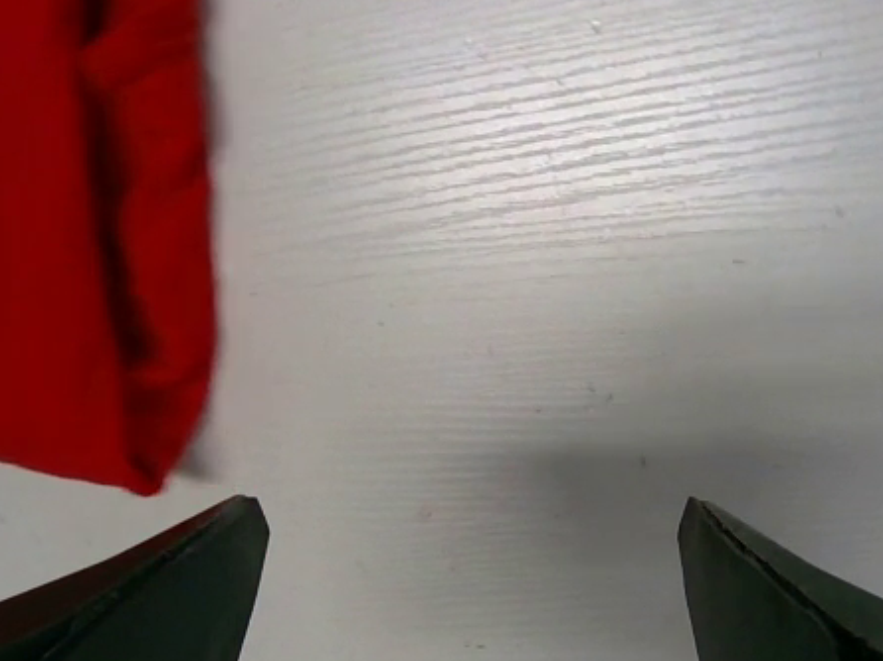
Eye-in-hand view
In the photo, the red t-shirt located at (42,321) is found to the left of the gripper.
